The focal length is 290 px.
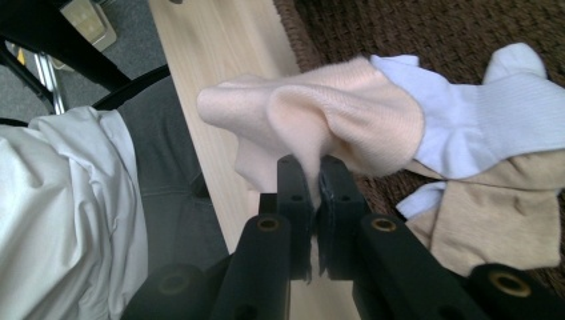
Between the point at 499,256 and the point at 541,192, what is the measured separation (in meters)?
0.060

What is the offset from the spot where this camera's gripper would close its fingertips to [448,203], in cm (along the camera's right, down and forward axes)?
(13.1, 3.0, 13.0)

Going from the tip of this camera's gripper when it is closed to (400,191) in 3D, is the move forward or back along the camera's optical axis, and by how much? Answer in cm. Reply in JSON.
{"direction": "forward", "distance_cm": 15.8}

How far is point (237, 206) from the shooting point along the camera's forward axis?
12.47 inches

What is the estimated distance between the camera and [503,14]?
269 millimetres

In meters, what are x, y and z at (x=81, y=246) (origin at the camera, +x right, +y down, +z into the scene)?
(-0.232, 0.100, 0.333)

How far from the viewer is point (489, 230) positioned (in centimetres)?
23.0

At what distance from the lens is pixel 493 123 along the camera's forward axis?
0.241m

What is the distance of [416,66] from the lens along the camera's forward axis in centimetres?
27.3

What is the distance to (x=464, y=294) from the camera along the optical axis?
0.050 metres

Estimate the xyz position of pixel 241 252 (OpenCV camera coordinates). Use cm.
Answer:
(-0.9, 2.0, 6.1)

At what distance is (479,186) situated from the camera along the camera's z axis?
0.241m

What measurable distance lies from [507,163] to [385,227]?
8.77 inches

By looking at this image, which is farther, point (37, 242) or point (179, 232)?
point (179, 232)

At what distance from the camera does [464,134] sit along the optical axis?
0.249m

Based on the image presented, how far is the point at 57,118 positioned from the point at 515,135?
1.846 feet

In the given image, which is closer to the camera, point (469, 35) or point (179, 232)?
point (469, 35)

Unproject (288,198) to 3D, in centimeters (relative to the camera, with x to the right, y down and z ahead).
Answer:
(0.2, 1.1, 8.0)

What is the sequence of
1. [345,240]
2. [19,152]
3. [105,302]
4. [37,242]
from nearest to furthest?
[345,240]
[37,242]
[19,152]
[105,302]

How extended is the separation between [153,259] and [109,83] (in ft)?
1.317

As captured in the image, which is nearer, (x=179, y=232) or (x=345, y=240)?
(x=345, y=240)

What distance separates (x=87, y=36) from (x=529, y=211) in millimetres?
1504

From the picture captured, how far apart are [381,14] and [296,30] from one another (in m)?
0.145

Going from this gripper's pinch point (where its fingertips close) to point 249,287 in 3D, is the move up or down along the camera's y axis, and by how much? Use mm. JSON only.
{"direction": "down", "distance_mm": 17}

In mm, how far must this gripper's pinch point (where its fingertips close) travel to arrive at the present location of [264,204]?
28

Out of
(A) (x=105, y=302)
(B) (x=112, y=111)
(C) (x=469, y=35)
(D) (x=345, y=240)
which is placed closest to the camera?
(D) (x=345, y=240)

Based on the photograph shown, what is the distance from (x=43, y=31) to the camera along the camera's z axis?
16.87 inches
